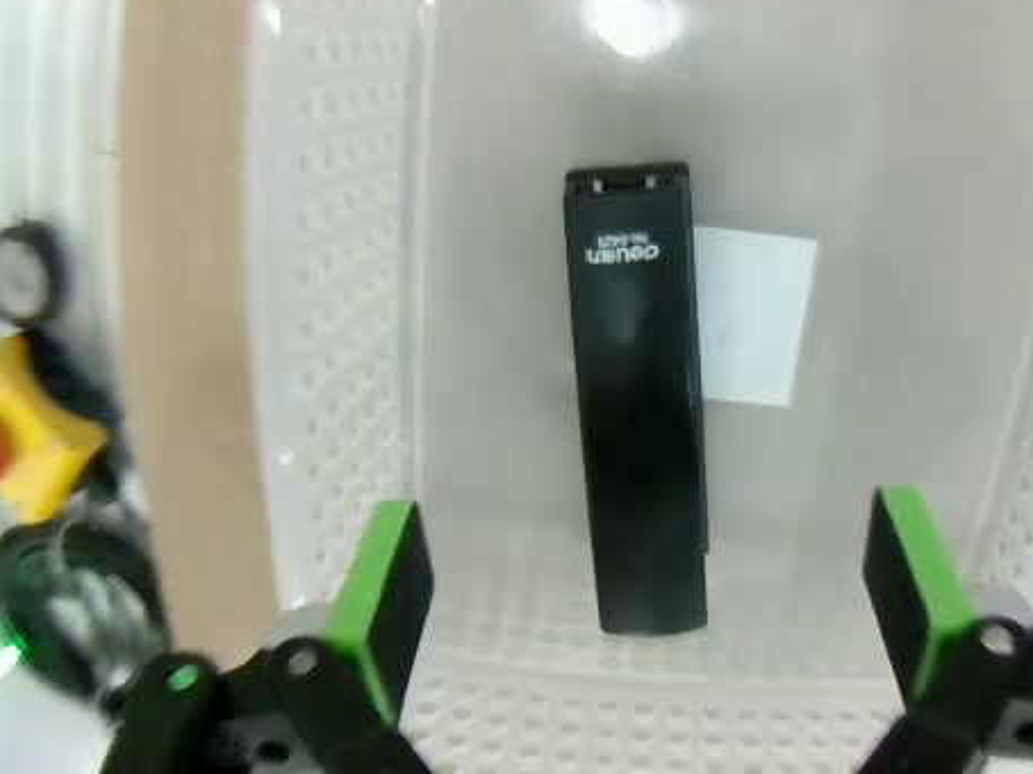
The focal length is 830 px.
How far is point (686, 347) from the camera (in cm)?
19.0
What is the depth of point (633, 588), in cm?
20.0
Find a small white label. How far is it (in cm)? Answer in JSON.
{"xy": [756, 315], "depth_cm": 23.0}
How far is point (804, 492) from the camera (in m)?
0.245
